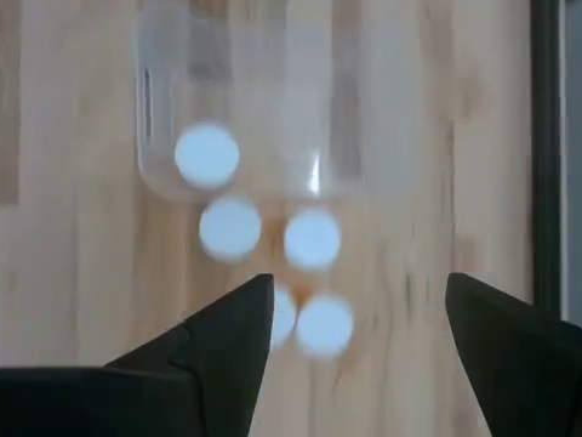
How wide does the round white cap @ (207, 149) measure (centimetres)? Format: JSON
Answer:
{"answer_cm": 4.5}
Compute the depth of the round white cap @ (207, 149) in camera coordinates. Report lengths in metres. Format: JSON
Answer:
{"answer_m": 0.282}
